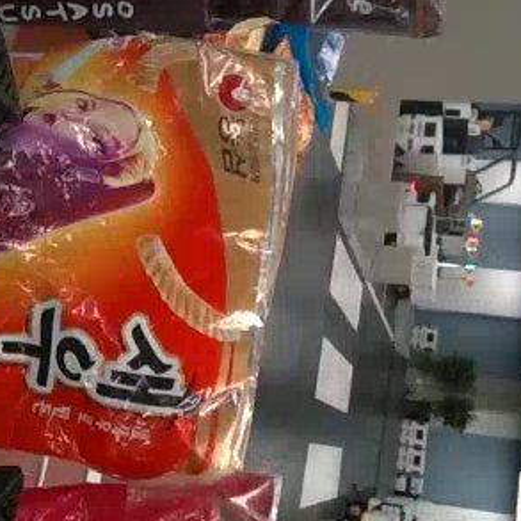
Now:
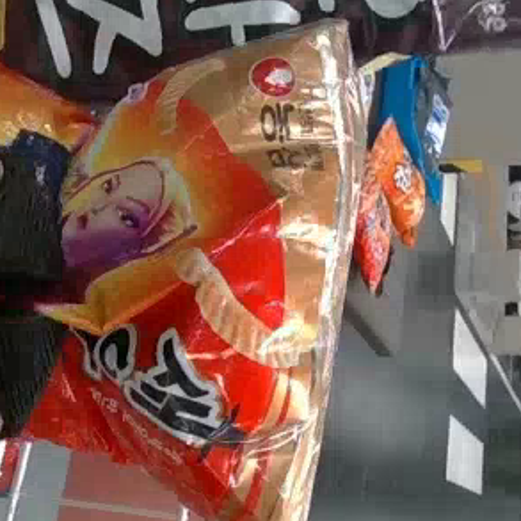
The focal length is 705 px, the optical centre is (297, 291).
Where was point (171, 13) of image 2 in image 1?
out of view
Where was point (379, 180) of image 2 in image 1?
hidden
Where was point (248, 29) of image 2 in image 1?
out of view
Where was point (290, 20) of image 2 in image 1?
out of view
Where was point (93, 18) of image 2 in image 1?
out of view
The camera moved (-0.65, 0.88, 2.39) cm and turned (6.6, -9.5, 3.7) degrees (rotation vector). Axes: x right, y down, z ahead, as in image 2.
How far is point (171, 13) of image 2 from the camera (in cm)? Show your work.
Same point in image 1: out of view, so can't triangulate
Depth by eye ≈ 25.1 cm
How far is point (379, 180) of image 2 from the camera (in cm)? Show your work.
Same point in image 1: hidden, so can't triangulate
Depth by eye ≈ 129.0 cm
